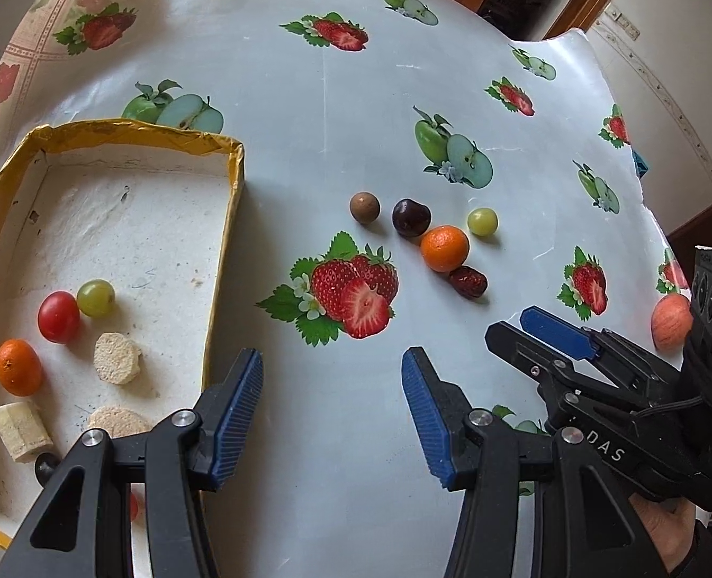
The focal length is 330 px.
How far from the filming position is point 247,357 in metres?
0.110

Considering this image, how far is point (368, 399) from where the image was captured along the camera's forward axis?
7.73 inches

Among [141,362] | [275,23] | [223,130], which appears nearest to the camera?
[141,362]

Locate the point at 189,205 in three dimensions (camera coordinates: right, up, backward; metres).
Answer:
(-0.115, 0.057, -0.199)

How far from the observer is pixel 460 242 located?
0.220 meters

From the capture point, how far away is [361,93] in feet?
0.836

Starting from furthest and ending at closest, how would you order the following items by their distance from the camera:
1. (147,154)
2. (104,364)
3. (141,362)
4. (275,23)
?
(275,23) > (147,154) > (141,362) > (104,364)

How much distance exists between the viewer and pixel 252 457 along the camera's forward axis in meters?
0.165

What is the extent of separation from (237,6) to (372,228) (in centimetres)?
27.8

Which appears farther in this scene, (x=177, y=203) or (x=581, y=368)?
(x=581, y=368)

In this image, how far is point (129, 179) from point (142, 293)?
3.61 inches

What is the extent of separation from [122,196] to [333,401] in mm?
205

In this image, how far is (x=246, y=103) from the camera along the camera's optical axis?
0.724ft

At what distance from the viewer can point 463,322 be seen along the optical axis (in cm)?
23.3

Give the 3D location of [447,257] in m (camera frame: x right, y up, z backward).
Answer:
(0.064, 0.021, -0.222)

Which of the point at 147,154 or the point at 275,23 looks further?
the point at 275,23

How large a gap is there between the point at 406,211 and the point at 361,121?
94 mm

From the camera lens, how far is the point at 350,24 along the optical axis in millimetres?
272

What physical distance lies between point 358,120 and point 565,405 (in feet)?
0.825

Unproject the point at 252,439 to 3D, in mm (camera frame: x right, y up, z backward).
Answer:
(-59, -89, -169)

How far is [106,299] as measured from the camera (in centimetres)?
15.1

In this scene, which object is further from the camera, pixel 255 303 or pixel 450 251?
pixel 450 251

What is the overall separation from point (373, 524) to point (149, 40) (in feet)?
1.448
